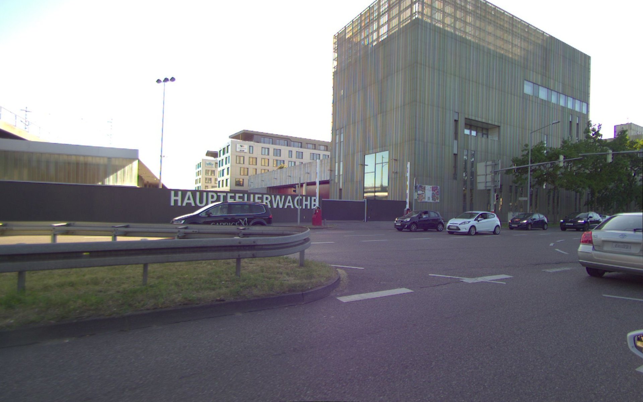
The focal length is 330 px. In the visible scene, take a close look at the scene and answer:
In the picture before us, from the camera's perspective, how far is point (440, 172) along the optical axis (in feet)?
126

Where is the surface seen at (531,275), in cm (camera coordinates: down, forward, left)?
(148, 700, -442)

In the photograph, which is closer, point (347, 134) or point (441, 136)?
point (441, 136)

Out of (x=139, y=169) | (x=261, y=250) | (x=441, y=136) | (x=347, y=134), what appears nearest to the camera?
(x=261, y=250)

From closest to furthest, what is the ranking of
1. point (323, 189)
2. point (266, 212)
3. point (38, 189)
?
1. point (266, 212)
2. point (38, 189)
3. point (323, 189)

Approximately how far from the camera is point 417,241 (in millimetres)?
13641

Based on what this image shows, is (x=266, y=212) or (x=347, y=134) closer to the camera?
(x=266, y=212)

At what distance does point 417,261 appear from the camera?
8.38 metres

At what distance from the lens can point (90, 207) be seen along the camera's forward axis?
2151 cm

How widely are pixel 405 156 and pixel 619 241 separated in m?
31.5

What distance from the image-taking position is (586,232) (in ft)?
21.6

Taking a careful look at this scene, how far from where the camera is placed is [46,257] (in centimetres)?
383

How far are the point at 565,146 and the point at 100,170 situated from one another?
47270mm

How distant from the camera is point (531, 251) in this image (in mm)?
10851

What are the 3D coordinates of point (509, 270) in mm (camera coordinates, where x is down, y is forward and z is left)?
(1461, 7429, -4181)

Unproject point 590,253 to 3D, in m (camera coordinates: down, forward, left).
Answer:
(0.93, 6.42, -5.19)

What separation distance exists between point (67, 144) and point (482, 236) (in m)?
25.1

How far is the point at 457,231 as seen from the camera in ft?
64.5

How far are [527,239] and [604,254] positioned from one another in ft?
31.9

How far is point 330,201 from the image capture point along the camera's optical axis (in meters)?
31.4

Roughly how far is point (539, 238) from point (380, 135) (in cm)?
2682

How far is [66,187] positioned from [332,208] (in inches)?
800

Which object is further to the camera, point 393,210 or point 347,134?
point 347,134
